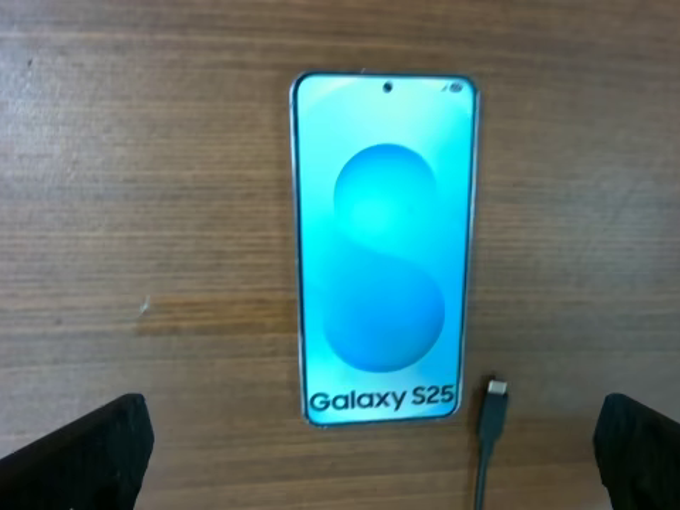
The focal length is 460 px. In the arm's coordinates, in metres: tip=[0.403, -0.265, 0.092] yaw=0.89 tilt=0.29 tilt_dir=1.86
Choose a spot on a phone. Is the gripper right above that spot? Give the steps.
Phone: at (384, 126)
Going straight down, the gripper lands at: (337, 290)
Error right in the picture ≈ 0.018 m
Error up in the picture ≈ 0.064 m
Picture right, in the arm's axes = (cos(yaw), sin(yaw)) = (cos(0.89), sin(0.89)) = (0.629, 0.777)
Picture up, in the arm's axes = (-sin(yaw), cos(yaw)) = (-0.777, 0.629)
Move = error right × picture right + error up × picture up = 0.018 × (0.629, 0.777) + 0.064 × (-0.777, 0.629) = (-0.038, 0.054) m
New position = tip + move = (0.403, -0.265) + (-0.038, 0.054) = (0.365, -0.211) m
Length of the move = √((-0.038)² + 0.054²) = 0.066 m
Lined up (within 0.02 m)? 0.066 ≥ 0.02, so no
